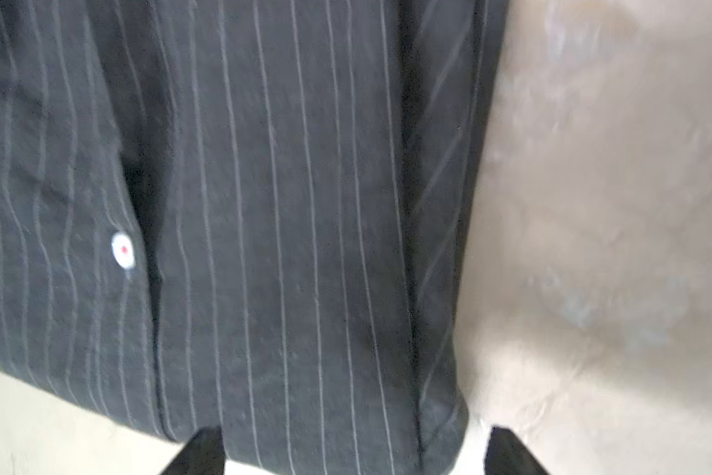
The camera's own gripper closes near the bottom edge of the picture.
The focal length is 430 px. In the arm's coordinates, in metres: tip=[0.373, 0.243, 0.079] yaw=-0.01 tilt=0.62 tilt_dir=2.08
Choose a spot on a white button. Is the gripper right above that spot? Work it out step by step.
White button: at (122, 245)
Going straight down, the gripper lands at: (390, 403)
Error right in the image ≈ -0.092 m
Error up in the image ≈ 0.045 m
Image right, in the arm's axes = (cos(yaw), sin(yaw)) = (cos(-0.01), sin(-0.01)) = (1.000, -0.010)
Image up, in the arm's axes = (-sin(yaw), cos(yaw)) = (0.010, 1.000)
Move = error right · image right + error up · image up = -0.092 · (1.000, -0.010) + 0.045 · (0.010, 1.000) = (-0.092, 0.046) m
Goal = tip + move = (0.373, 0.243) + (-0.092, 0.046) = (0.281, 0.289) m
Distance to move = √((-0.092)² + 0.046²) = 0.103 m
Lined up (within 0.02 m)? 0.103 ≥ 0.02, so no
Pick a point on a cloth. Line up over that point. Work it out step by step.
Cloth: at (231, 63)
Going straight down, the gripper lands at: (390, 403)
Error right in the image ≈ -0.046 m
Error up in the image ≈ 0.099 m
Image right, in the arm's axes = (cos(yaw), sin(yaw)) = (cos(-0.01), sin(-0.01)) = (1.000, -0.010)
Image up, in the arm's axes = (-sin(yaw), cos(yaw)) = (0.010, 1.000)
Move = error right · image right + error up · image up = -0.046 · (1.000, -0.010) + 0.099 · (0.010, 1.000) = (-0.045, 0.099) m
Goal = tip + move = (0.373, 0.243) + (-0.045, 0.099) = (0.328, 0.342) m
Distance to move = √((-0.045)² + 0.099²) = 0.109 m
Already lined up (within 0.02 m)? 0.109 ≥ 0.02, so no
